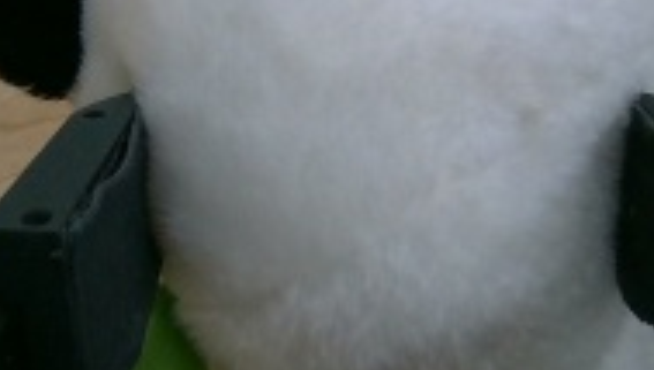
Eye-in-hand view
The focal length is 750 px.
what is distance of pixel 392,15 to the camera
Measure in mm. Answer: 100 mm.
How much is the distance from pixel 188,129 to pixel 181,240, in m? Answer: 0.015 m.
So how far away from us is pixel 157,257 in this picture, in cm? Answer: 10.4 cm.
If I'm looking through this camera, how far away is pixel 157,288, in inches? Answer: 4.0 in.
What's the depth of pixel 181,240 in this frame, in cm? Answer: 10.5 cm.
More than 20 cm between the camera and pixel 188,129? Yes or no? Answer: No.
